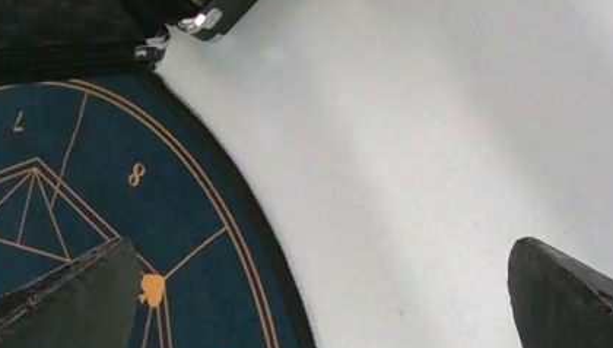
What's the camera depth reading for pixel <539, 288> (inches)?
4.9
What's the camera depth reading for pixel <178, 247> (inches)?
16.0
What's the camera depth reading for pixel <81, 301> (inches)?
4.6
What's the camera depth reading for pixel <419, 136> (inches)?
13.6
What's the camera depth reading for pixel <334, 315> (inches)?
13.9
